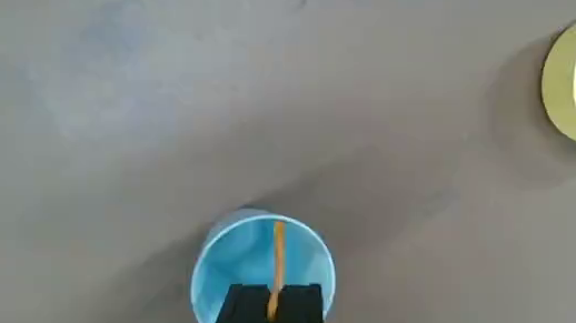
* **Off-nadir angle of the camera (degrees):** 13 degrees
